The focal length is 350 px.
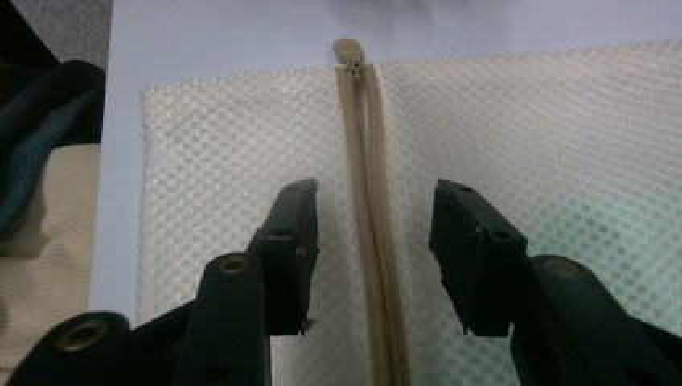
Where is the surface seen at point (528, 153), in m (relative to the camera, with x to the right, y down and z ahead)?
(0.074, -0.015, 0.137)

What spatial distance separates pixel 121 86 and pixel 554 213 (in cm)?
17.9

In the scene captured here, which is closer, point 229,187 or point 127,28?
point 229,187

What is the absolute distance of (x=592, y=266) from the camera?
117 mm

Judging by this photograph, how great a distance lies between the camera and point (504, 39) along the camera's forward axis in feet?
0.503

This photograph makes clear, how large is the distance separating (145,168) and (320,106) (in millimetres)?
71

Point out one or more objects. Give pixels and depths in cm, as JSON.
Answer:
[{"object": "tan zipper", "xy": [370, 200], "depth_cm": 12.9}]

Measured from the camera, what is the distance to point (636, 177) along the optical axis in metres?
0.130

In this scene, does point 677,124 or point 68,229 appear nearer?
point 677,124

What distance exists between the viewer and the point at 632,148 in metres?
0.133

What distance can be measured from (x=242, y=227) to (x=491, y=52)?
127 millimetres

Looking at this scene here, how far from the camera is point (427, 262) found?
108mm

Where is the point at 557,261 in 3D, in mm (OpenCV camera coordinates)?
(42, 13, 68)

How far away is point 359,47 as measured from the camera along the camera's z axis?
0.485ft

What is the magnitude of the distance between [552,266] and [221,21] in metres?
0.155

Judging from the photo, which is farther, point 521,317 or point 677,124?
point 677,124

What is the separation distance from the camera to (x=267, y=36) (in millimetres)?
151

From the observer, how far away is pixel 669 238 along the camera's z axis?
12.3 centimetres
